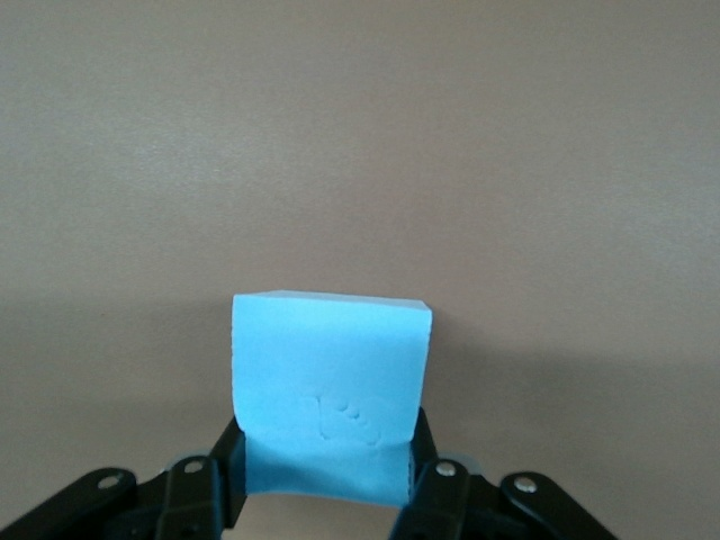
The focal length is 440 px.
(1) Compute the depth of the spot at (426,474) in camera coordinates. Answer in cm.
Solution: Approximately 11.4 cm.
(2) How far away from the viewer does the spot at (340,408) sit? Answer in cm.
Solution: Roughly 13.3 cm.
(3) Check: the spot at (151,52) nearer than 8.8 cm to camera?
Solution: no
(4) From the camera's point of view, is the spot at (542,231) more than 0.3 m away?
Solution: no
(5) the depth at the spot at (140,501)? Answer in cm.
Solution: The spot at (140,501) sits about 10.9 cm away.
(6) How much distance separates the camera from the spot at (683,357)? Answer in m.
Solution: Depth: 0.188 m.
